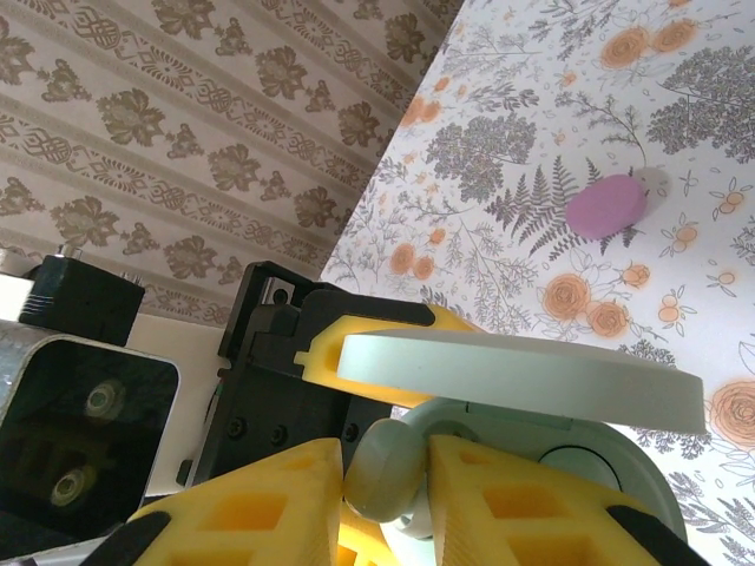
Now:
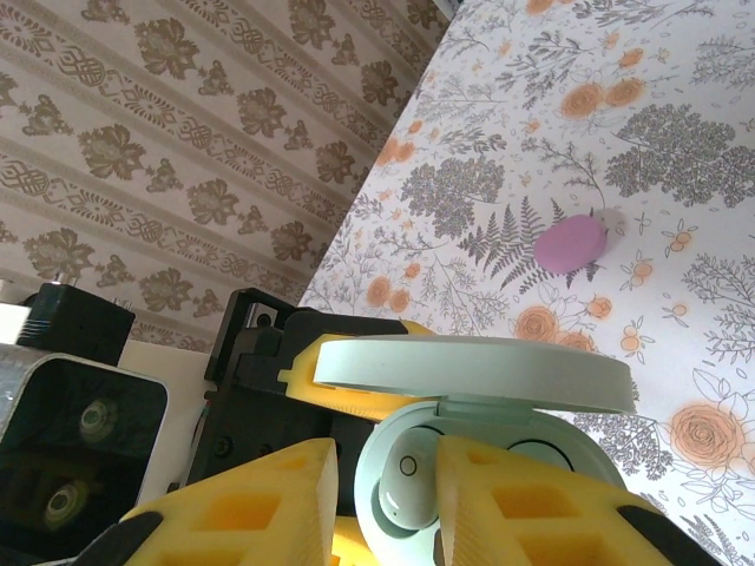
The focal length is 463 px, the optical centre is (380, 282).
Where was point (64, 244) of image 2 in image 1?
[89, 212]
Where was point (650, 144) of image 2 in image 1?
[701, 94]
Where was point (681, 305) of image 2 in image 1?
[728, 273]
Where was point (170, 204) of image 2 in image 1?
[191, 170]
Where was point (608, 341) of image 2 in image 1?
[644, 311]
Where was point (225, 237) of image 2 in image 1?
[248, 204]
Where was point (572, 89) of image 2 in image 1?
[614, 34]
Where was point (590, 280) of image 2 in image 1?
[627, 245]
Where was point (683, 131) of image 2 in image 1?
[741, 77]
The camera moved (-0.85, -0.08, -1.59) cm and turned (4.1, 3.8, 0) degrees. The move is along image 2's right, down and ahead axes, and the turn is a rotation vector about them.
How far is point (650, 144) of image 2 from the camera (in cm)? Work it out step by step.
Match in image 1: (701, 94)
Lens distortion: small
With the camera's turn undone = (701, 94) rotated by (-4.1, -3.8, 0) degrees = (650, 138)
Shift in y = 138 - 144 = -6 px, too small to triangulate
Depth ≈ 39.9 cm
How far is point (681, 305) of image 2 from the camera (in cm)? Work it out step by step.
Match in image 1: (728, 273)
Lens distortion: small
With the camera's turn undone = (728, 273) rotated by (-4.1, -3.8, 0) degrees = (683, 306)
Shift in x = 683 - 681 = 2 px, too small to triangulate
Depth ≈ 34.0 cm
